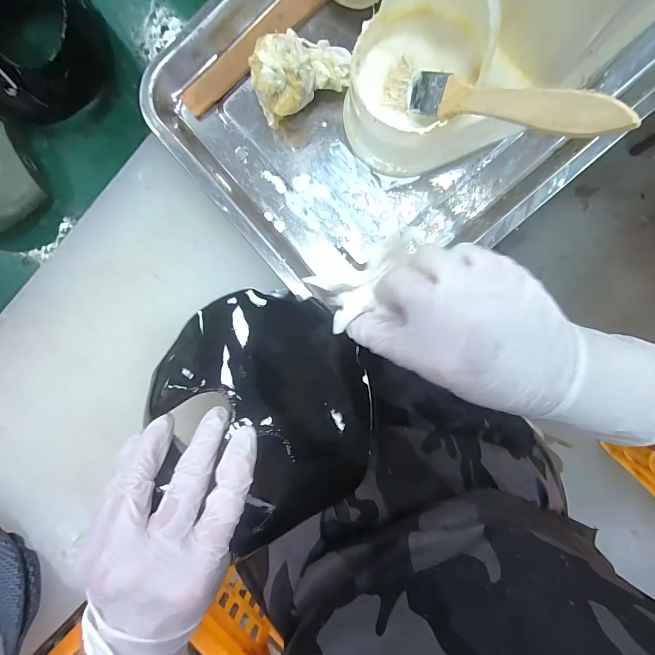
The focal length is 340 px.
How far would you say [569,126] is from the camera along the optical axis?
16.2 centimetres

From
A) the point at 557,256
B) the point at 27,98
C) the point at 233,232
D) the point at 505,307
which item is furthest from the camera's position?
the point at 557,256

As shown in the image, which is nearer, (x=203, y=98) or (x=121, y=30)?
(x=203, y=98)

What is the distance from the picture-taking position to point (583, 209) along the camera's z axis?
95.8cm

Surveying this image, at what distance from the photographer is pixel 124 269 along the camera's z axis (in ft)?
1.00

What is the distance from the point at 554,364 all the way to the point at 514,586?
0.12 m

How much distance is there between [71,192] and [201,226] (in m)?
0.19

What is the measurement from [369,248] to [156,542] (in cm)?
23.8

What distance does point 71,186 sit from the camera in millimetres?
357

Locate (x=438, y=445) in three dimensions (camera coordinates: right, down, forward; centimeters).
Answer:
(10.9, 11.6, 33.4)

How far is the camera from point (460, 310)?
175 millimetres

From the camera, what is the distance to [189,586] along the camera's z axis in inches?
6.90

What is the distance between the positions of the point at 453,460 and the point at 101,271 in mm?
374

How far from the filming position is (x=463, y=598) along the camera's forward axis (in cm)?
18.9

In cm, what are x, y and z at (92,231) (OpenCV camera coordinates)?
(-21.4, -8.7, 30.8)

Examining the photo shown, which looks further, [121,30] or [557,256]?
[557,256]

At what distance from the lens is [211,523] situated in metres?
0.18

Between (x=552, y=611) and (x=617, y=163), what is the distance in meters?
1.19

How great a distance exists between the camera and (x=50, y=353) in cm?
31.5

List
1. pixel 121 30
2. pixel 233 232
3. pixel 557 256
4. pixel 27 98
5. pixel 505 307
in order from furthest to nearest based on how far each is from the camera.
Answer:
pixel 557 256 > pixel 121 30 > pixel 27 98 > pixel 233 232 > pixel 505 307

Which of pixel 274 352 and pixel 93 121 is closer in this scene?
pixel 274 352

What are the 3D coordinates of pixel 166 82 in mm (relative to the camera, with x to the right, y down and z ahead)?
(-131, -200, 276)

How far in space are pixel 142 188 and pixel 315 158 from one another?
6.09 inches
